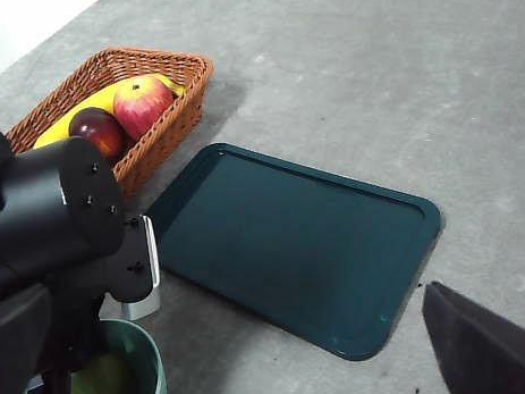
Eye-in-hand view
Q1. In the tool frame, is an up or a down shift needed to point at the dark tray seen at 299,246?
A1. Down

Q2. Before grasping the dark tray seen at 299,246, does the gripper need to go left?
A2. No

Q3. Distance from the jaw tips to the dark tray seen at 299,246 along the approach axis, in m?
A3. Approximately 0.304 meters

